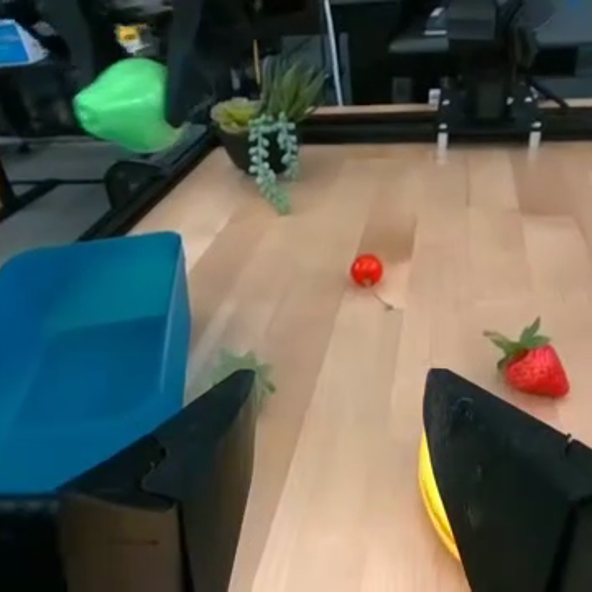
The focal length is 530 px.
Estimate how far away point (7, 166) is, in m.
3.409
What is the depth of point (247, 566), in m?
0.238
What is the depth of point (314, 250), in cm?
47.7
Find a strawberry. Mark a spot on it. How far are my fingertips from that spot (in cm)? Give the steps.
Where the fingertips would meet: at (345, 394), depth ≈ 11.0 cm
Strawberry: at (530, 364), depth ≈ 29.9 cm
Forward = object depth - fingertip depth = 29.9 - 11.0 = 18.9 cm
Right of the fingertips ≈ 12.2 cm
Down from the fingertips ≈ 1.7 cm
Straight-line distance = √(forward² + right² + down²) = √(18.9² + 12.2² + 1.7²) = 22.6 cm
